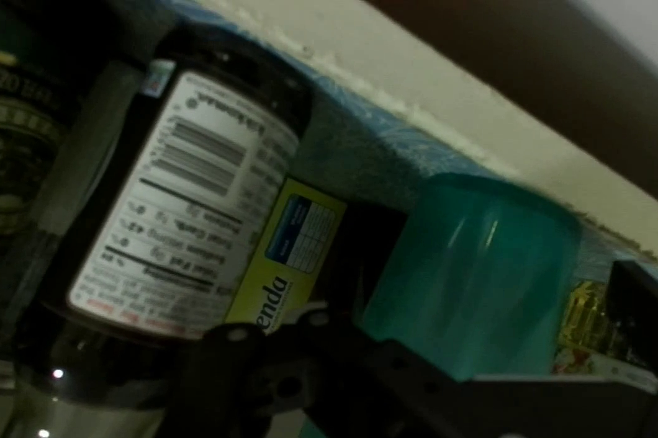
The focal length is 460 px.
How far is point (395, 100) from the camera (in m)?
0.127
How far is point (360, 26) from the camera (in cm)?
12.1
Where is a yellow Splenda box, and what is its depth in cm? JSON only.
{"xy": [276, 287], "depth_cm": 32.8}
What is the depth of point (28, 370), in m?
0.106
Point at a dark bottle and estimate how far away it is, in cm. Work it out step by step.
Pixel: (143, 277)
Opposite edges: (79, 403), (258, 46)
Apparent span = √((258 - 79)² + (403 - 46)²) = 399 px
Real span ≈ 9.7 cm
Depth = focal length · real span / apparent span = 460 · 9.7 / 399 = 11.2 cm
